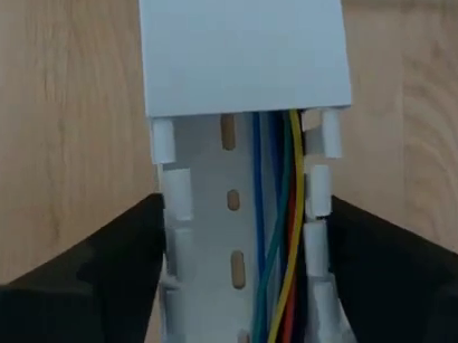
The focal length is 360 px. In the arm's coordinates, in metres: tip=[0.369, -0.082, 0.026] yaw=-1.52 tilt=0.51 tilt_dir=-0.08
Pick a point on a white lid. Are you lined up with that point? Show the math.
White lid: at (240, 24)
Spot straight below the gripper: (244, 208)
Gap right in the picture ≈ -0.005 m
Gap up in the picture ≈ 0.042 m
Picture right, in the arm's axes = (cos(yaw), sin(yaw)) = (cos(-1.52), sin(-1.52)) = (0.051, -0.999)
Picture up, in the arm's axes = (-sin(yaw), cos(yaw)) = (0.999, 0.051)
Move = gap right * picture right + gap up * picture up = -0.005 * (0.051, -0.999) + 0.042 * (0.999, 0.051) = (0.042, 0.007) m
Target = tip + move = (0.369, -0.082) + (0.042, 0.007) = (0.411, -0.075) m
Length of the move = sqrt(0.042^2 + 0.007^2) = 0.043 m
Lined up (within 0.02 m)? 0.043 >= 0.02, so no
